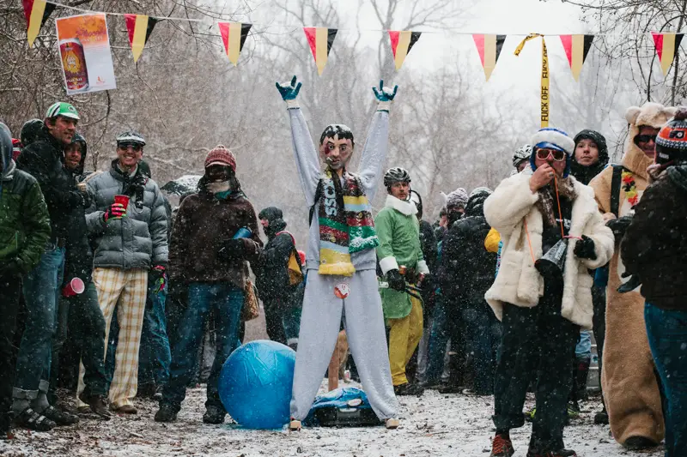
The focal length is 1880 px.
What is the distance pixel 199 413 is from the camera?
17.1 m

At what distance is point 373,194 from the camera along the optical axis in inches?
605

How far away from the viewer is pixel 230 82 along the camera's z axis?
70.2 meters

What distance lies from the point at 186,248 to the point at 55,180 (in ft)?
5.82

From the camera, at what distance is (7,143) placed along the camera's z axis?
1188cm

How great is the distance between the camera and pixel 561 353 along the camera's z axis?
1069 cm

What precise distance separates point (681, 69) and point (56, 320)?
853 centimetres

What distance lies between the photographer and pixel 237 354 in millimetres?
14805

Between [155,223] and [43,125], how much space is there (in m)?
2.85

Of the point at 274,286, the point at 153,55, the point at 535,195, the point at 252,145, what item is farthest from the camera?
the point at 252,145

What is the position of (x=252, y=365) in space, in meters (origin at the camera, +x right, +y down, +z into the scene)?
(-0.70, 1.06, 14.54)

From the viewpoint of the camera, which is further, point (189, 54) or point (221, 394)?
point (189, 54)

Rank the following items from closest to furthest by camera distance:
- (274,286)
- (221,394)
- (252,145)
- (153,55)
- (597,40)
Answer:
(221,394) < (597,40) < (274,286) < (153,55) < (252,145)

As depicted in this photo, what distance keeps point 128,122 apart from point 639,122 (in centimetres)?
2927

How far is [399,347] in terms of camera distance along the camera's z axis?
19984 millimetres

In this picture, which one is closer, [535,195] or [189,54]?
[535,195]

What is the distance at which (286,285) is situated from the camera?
24.5 meters

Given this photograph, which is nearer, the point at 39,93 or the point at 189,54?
the point at 39,93

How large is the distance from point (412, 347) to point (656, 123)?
28.9 ft

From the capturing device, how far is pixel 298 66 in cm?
7637

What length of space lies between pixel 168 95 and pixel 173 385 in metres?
30.6

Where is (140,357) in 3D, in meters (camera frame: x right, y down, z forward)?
(-2.13, 1.35, 19.69)

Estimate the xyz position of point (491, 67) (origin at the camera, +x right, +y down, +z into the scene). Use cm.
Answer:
(166, -181, 2108)
